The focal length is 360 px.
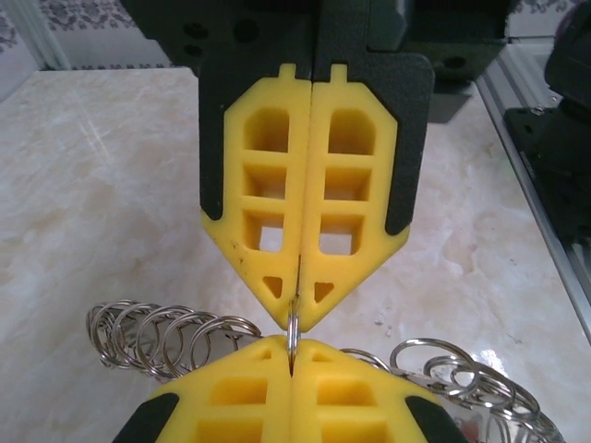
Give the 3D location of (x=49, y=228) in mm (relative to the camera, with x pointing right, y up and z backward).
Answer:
(-247, -4, -370)

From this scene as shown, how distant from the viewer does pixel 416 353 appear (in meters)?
0.259

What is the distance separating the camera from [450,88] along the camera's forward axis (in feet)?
0.385

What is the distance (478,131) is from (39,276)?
486 millimetres

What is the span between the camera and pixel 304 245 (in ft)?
0.288

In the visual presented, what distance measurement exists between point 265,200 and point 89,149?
0.456 m

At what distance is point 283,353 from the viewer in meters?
0.081

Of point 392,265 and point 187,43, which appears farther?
point 392,265

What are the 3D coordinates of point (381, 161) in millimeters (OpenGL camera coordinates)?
(21, 14, -82)

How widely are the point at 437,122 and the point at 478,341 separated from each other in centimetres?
19.5

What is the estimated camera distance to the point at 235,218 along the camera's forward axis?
0.290 ft

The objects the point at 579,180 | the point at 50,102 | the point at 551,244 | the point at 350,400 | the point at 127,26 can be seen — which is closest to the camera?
the point at 350,400

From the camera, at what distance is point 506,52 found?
0.541 metres

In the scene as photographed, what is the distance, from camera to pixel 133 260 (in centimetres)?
33.4

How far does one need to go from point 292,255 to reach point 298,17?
5.5 centimetres

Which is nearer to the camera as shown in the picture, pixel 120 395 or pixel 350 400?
pixel 350 400

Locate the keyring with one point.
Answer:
(147, 333)

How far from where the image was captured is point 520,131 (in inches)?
15.87
